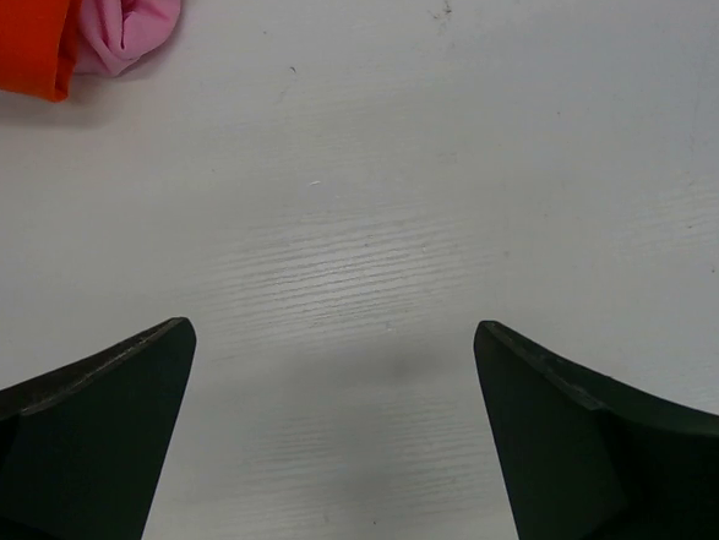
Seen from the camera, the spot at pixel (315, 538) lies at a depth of 24.2 cm.
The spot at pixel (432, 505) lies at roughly 24.4 cm from the camera.
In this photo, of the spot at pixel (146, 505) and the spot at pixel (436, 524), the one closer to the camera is the spot at pixel (146, 505).
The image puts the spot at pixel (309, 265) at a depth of 25.8 cm.
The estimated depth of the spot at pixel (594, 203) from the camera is 26.3 cm.
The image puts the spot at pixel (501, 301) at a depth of 25.6 cm.
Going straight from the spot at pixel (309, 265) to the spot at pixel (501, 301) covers 10.5 cm.
